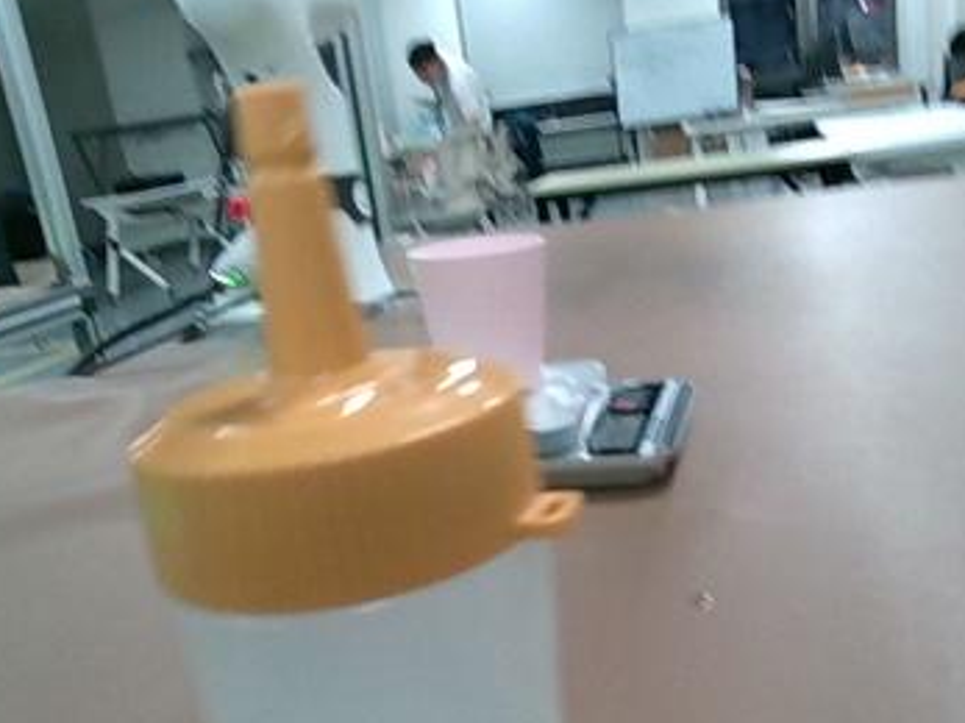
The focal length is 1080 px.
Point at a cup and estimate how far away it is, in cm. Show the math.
Pixel: (479, 285)
Opposite edges: (426, 314), (546, 309)
Size in the image = √((546 − 426)² + (314 − 309)²) = 120 px
True size ≈ 6.7 cm
Distance = focal length × true size / size in the image = 1080 × 6.7 / 120 = 60.3 cm
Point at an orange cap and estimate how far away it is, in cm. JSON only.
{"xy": [351, 476], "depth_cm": 11.9}
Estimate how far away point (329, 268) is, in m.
0.136
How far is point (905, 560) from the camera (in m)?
0.434
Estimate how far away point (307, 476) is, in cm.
11.8
